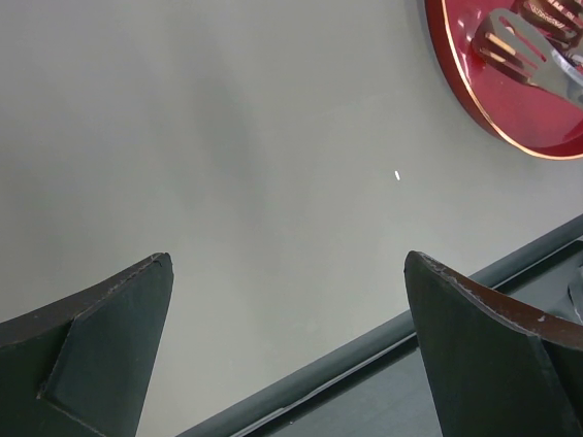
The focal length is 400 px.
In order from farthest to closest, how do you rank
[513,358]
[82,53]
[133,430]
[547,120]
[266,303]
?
1. [547,120]
2. [266,303]
3. [82,53]
4. [133,430]
5. [513,358]

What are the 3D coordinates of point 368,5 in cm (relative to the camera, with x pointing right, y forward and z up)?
(5.6, 28.9, 15.5)

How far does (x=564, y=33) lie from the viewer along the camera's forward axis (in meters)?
0.341

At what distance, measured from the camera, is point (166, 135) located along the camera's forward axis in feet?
0.827

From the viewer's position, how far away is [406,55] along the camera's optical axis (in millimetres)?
308

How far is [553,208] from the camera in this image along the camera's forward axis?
40.9 cm

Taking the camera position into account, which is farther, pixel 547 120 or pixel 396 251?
pixel 547 120

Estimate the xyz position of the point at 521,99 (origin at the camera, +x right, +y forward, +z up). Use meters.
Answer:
(0.206, 0.359, 0.107)

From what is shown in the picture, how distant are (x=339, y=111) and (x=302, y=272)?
123 millimetres

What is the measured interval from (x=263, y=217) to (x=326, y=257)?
0.062 metres

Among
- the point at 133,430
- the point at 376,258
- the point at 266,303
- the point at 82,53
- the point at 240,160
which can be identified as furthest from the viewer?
the point at 376,258

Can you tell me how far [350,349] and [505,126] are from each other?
0.784 feet

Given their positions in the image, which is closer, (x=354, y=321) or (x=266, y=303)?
(x=266, y=303)

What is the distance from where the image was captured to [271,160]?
0.926 ft

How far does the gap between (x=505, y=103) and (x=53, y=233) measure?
1.202 ft

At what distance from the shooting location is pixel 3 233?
0.745ft

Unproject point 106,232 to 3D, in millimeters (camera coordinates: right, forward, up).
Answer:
(-115, 249, -9)

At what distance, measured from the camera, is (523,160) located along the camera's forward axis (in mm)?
379

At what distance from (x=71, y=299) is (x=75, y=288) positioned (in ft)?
0.562

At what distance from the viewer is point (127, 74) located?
237 millimetres

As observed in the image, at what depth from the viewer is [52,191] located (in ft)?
0.764

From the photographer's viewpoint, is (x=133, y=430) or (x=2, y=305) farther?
(x=2, y=305)

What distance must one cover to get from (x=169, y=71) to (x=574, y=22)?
13.22 inches
